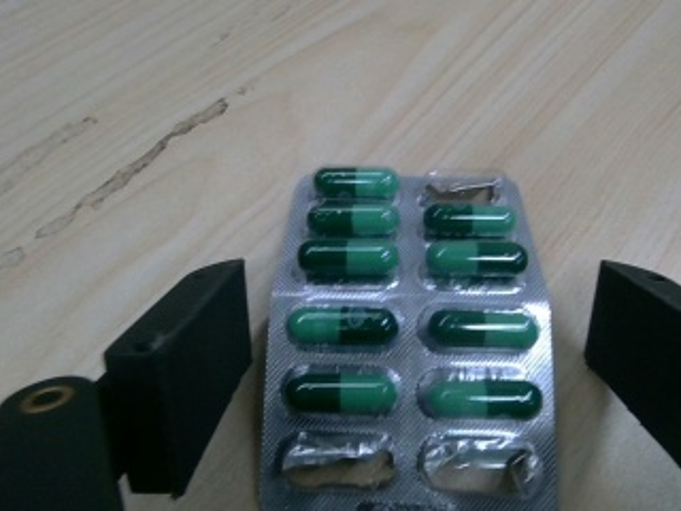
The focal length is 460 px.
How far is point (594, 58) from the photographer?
0.136 m

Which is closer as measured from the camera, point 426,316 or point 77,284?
point 426,316

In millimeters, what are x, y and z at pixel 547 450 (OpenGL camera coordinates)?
(39, -37, -83)

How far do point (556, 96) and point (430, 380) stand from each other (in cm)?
9.5

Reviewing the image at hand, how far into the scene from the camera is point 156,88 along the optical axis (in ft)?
0.462

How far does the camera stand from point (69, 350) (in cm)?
10.8

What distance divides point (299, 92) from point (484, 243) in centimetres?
7.5

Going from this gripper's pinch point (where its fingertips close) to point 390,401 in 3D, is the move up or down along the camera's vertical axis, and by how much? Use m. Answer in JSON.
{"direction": "down", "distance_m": 0.021}

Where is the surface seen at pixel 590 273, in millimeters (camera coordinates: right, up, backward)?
(60, -4, -106)

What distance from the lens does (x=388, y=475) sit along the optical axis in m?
0.086

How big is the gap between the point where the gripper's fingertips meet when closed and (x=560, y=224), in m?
0.039

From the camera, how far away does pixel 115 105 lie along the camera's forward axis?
0.139 metres

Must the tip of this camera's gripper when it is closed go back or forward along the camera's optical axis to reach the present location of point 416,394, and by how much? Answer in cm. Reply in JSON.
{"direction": "back", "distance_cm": 2.4}

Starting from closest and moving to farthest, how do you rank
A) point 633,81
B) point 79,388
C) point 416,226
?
point 79,388
point 416,226
point 633,81

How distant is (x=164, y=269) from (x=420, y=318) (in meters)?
0.063

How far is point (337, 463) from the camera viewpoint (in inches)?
3.42

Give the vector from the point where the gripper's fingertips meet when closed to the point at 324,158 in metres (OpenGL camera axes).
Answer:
(-0.024, 0.033, -0.014)

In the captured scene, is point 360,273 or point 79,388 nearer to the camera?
point 79,388

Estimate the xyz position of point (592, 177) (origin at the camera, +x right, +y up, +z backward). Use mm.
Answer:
(67, 21, -117)

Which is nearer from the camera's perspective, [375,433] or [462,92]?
[375,433]

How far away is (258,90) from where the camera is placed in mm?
138

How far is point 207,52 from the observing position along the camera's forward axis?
146mm

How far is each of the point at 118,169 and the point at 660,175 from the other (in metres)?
0.146

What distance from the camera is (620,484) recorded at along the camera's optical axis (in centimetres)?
8.6

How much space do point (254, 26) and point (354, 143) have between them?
0.058 meters

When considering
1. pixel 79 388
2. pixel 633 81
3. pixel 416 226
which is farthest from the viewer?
pixel 633 81

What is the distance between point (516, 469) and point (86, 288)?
0.103 m
